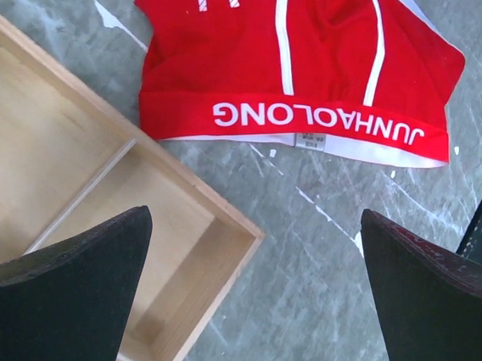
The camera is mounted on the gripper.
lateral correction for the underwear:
right 3.2 centimeters
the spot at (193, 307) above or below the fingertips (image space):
below
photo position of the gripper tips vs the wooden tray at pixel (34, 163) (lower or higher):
lower
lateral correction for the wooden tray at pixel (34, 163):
left 14.9 centimeters
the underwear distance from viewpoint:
32.0 centimeters
